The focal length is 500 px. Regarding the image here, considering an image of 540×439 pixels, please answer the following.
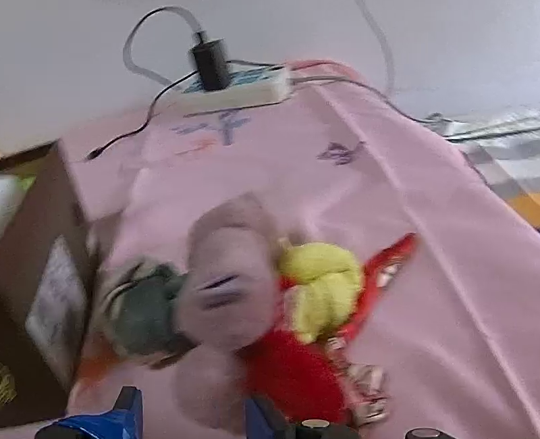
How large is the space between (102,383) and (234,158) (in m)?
0.332

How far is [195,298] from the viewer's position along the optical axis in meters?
0.205

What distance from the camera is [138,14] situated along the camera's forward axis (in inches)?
28.96

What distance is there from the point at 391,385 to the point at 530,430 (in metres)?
0.080

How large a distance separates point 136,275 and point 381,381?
0.160m

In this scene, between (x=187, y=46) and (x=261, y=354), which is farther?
(x=187, y=46)

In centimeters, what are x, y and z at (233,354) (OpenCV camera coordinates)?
(-1.6, 6.2, 22.5)

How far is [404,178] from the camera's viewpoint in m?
0.443

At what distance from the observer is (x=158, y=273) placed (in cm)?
30.2

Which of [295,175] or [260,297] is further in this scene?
[295,175]

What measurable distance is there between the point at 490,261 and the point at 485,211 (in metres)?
0.066

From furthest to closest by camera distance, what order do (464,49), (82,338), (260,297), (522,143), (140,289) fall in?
(464,49) → (522,143) → (82,338) → (140,289) → (260,297)

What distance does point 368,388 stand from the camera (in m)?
0.236

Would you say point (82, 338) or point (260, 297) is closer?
point (260, 297)

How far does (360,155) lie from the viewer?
19.54 inches

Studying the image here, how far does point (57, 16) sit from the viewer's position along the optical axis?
705 millimetres

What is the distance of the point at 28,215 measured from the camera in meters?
0.284

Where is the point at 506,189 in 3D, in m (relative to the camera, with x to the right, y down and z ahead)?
(0.294, -0.043, 0.576)

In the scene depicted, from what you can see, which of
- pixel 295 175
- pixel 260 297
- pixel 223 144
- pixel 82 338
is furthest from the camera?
pixel 223 144

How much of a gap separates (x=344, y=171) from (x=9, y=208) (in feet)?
0.977

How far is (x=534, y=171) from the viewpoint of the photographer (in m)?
0.605

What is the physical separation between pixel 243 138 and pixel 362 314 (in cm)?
35.5

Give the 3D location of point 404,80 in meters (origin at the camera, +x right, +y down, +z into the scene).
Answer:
(0.248, -0.254, 0.872)
